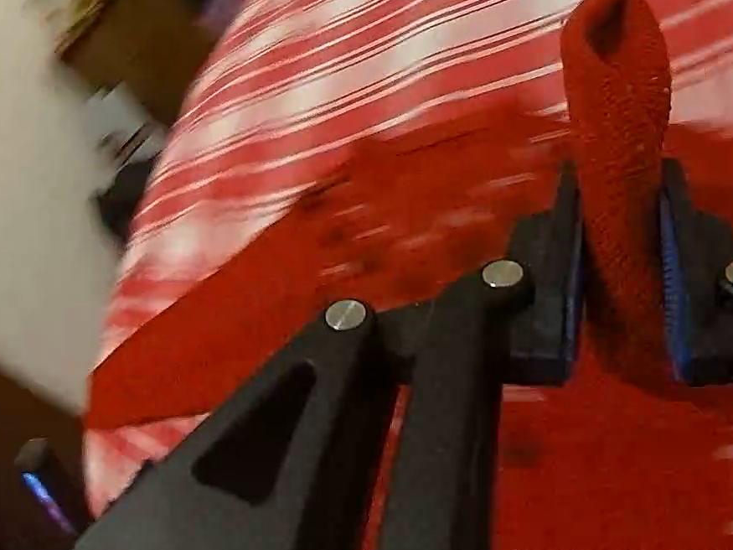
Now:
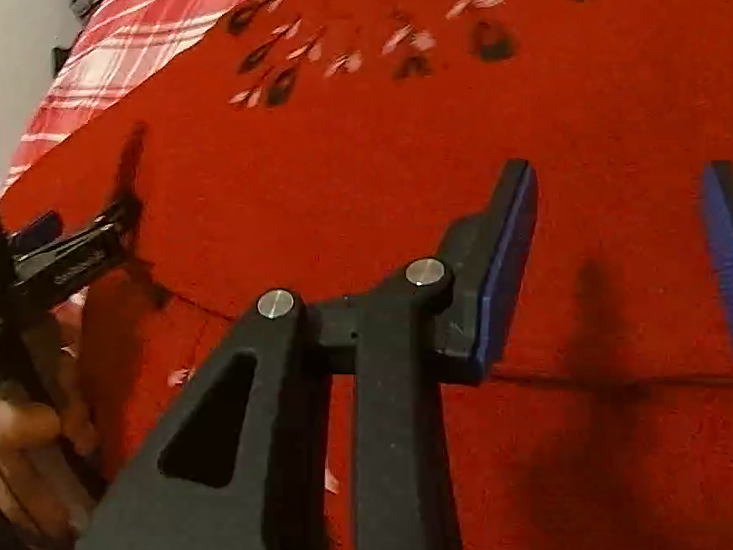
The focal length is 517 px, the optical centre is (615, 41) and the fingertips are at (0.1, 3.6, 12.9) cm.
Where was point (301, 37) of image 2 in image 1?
[367, 218]
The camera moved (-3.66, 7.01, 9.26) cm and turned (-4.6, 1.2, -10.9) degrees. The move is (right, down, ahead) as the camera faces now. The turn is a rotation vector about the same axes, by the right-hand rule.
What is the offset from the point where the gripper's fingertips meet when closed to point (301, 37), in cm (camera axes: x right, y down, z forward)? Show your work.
Match in image 1: (367, 218)
Lens distortion: too large to triangulate
Depth ≈ 25.1 cm
Right of the camera ≈ -17.7 cm
Down from the camera ≈ -0.2 cm
Offset = (right, down, depth) - fingertips = (-17.7, -0.2, 25.1) - (0.1, 3.6, 12.9) = (-17.8, -3.8, 12.2) cm
Between the fingers? no
